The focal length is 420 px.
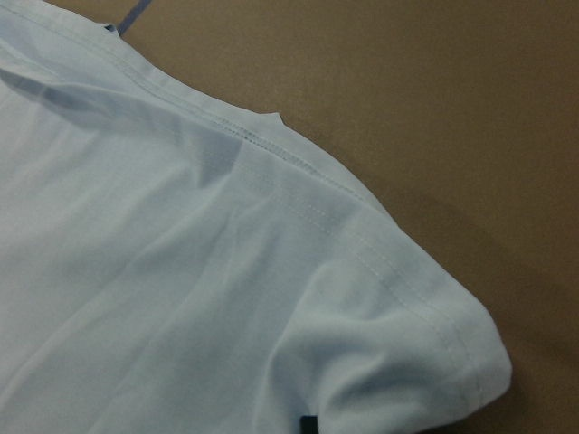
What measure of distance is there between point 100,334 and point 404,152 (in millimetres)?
180

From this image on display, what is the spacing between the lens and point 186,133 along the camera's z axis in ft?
0.78

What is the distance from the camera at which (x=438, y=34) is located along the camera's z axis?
21.0cm

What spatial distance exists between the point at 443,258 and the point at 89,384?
0.18 m

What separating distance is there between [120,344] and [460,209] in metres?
0.18

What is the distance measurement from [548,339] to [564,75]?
114mm

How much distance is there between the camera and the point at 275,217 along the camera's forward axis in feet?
0.68

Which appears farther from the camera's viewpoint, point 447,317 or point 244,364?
point 244,364

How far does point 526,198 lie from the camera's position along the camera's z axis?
0.566ft

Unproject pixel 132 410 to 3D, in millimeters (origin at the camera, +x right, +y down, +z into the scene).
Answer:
(-76, 93, 200)

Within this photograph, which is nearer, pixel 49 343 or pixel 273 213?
pixel 273 213

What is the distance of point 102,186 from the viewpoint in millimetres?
252

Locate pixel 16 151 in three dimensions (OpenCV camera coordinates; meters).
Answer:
(-0.190, -0.045, 0.290)

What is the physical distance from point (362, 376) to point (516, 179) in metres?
0.10

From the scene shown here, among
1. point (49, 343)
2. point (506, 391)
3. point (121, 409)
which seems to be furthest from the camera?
point (49, 343)

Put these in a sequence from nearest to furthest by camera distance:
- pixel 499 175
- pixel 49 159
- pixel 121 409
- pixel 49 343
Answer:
1. pixel 499 175
2. pixel 121 409
3. pixel 49 343
4. pixel 49 159

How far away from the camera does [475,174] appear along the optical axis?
0.18 m

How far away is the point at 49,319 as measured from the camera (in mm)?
234

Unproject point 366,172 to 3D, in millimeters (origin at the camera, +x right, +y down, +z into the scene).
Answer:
(36, -21, 200)

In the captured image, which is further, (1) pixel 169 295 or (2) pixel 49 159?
(2) pixel 49 159

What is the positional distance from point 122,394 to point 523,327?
0.18 m

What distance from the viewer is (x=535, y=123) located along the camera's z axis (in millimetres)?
181

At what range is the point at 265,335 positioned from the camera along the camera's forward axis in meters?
0.19
